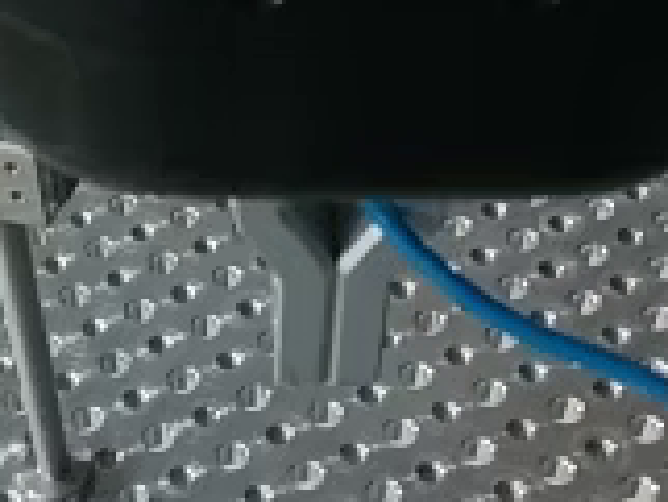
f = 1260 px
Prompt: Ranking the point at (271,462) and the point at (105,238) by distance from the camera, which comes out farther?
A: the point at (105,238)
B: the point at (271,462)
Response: A: the point at (105,238)

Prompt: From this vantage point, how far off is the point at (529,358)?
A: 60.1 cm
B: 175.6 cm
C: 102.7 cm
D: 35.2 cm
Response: D: 35.2 cm

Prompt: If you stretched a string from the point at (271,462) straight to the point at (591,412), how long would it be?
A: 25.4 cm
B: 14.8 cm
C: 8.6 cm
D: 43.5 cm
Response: C: 8.6 cm

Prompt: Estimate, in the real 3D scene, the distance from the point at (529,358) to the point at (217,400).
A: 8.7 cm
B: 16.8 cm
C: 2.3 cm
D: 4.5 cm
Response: A: 8.7 cm

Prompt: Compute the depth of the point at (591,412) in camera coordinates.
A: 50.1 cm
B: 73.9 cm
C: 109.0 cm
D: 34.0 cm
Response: D: 34.0 cm

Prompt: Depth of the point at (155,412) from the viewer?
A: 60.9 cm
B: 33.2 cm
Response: B: 33.2 cm

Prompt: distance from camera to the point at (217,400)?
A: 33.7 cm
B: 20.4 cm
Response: A: 33.7 cm

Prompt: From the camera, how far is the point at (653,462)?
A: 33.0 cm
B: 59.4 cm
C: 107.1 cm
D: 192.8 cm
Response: A: 33.0 cm

